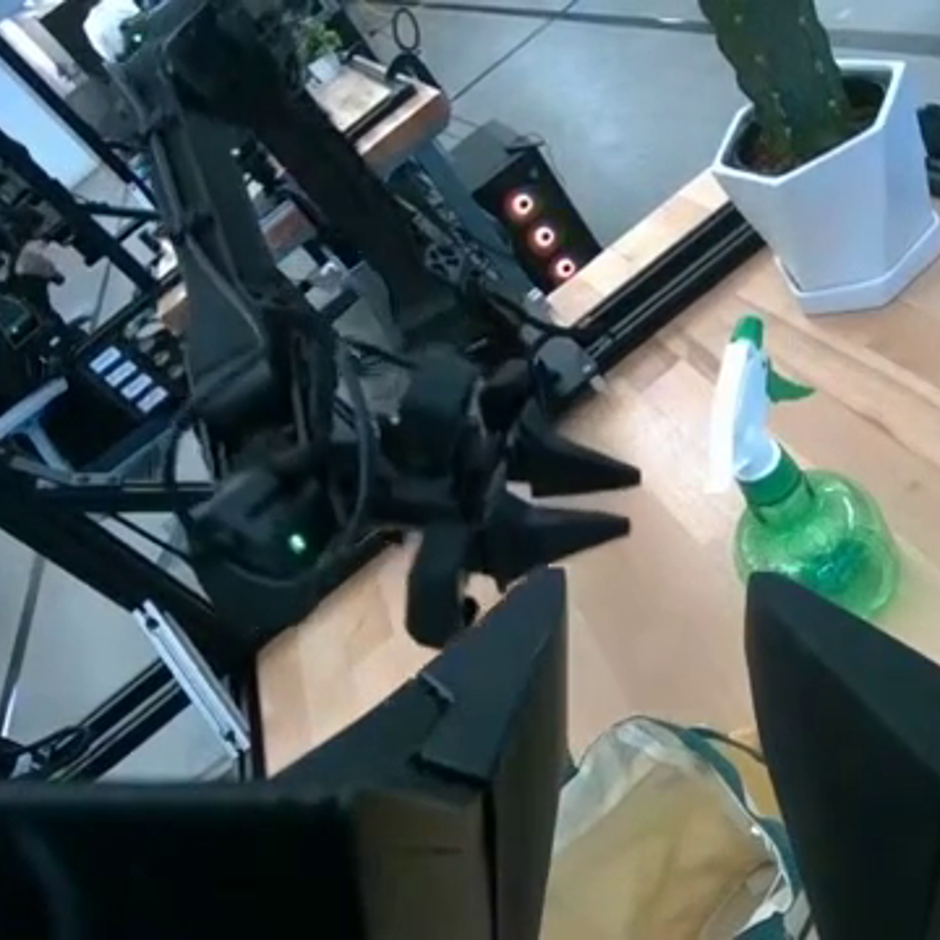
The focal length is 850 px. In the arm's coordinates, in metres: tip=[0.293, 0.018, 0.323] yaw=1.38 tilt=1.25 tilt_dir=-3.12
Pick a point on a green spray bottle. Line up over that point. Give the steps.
Green spray bottle: pixel (813, 536)
Where the gripper would land: right of the image
Error right in the image ≈ -0.039 m
Error up in the image ≈ 0.244 m
Image right, in the arm's axes = (cos(yaw), sin(yaw)) = (cos(1.38), sin(1.38)) = (0.190, 0.982)
Image up, in the arm's axes = (-sin(yaw), cos(yaw)) = (-0.982, 0.190)
Move = error right * image right + error up * image up = -0.039 * (0.190, 0.982) + 0.244 * (-0.982, 0.190) = (-0.247, 0.008) m
Goal = tip + move = (0.293, 0.018) + (-0.247, 0.008) = (0.046, 0.026) m
Distance to move = sqrt((-0.247)^2 + 0.008^2) = 0.247 m
Lined up before the move (within 0.02 m)? 0.247 >= 0.02, so no
